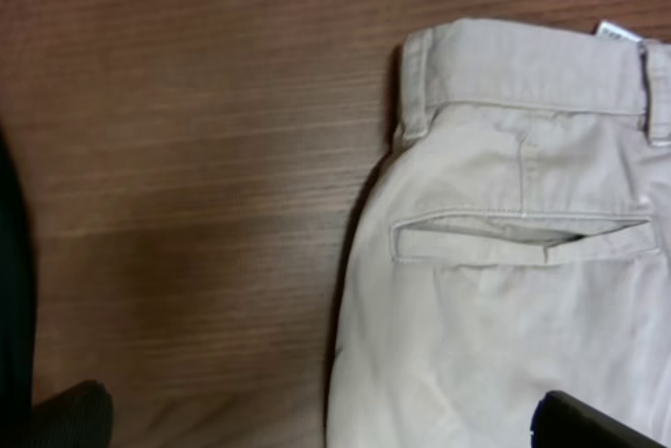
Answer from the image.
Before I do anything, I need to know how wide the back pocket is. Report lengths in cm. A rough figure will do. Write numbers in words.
three centimetres
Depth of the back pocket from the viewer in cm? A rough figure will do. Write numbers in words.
twenty-four centimetres
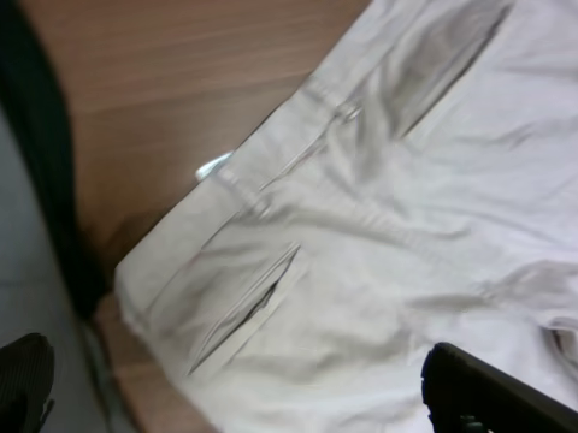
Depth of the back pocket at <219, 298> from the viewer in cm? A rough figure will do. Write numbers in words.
thirty-four centimetres
